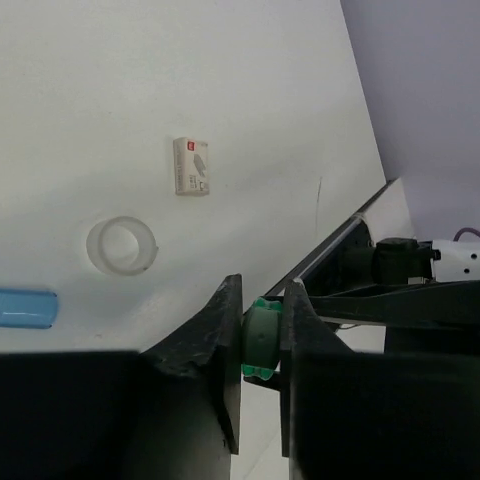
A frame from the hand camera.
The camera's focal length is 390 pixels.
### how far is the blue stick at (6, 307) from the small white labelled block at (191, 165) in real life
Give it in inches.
7.6

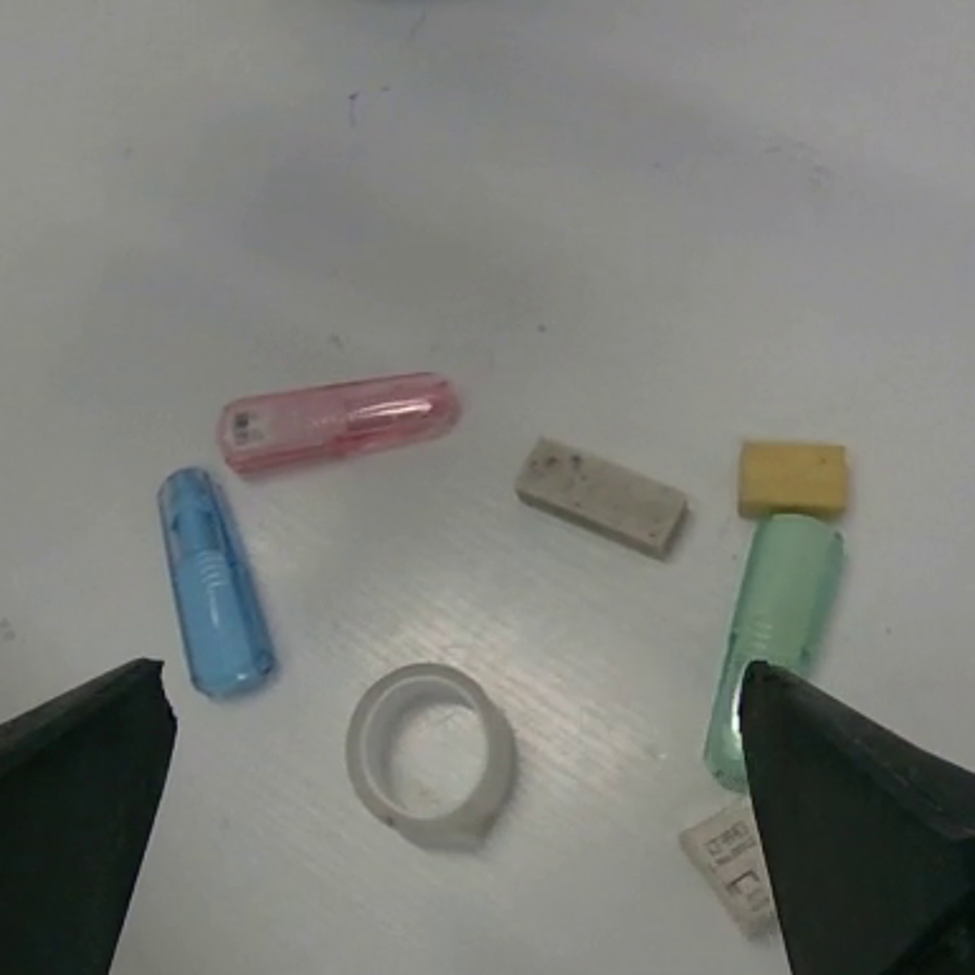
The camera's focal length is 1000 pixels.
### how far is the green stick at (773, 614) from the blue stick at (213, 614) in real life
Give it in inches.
7.1

